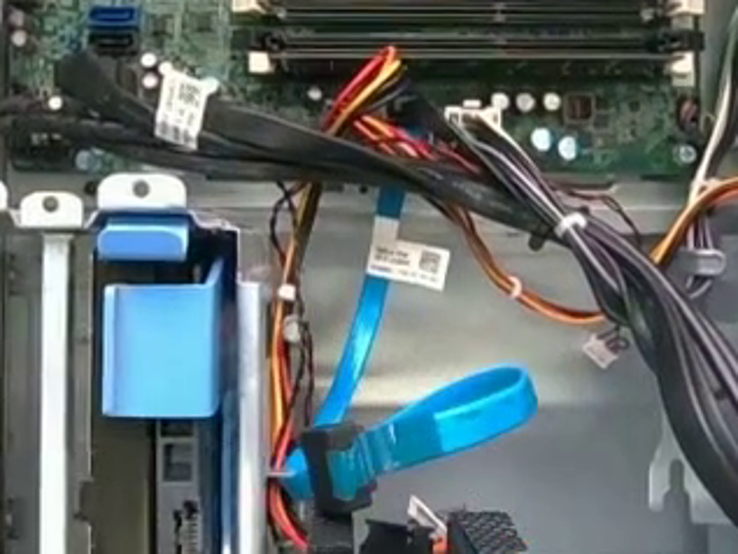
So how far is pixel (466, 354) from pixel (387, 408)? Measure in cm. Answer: roughly 3.5cm
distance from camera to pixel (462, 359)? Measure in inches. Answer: roughly 13.4in
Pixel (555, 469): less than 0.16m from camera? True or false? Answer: false
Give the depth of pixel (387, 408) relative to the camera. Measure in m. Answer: roughly 0.340m
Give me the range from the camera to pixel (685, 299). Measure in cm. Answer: roughly 25.5cm
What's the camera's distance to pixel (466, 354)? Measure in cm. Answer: roughly 34.1cm
